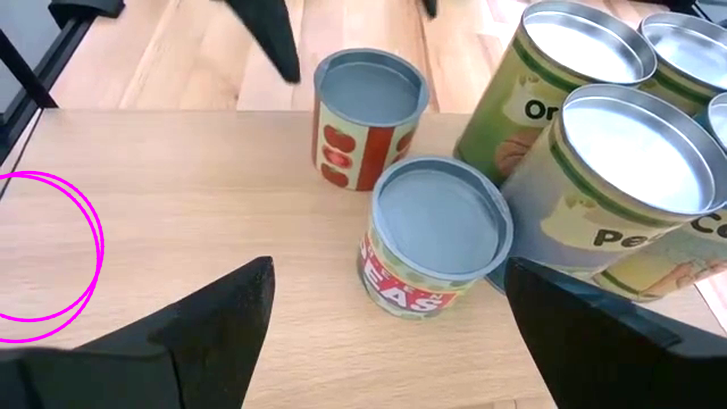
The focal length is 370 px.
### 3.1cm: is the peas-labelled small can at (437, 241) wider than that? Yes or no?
yes

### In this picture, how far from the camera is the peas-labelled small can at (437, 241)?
roughly 16.0cm

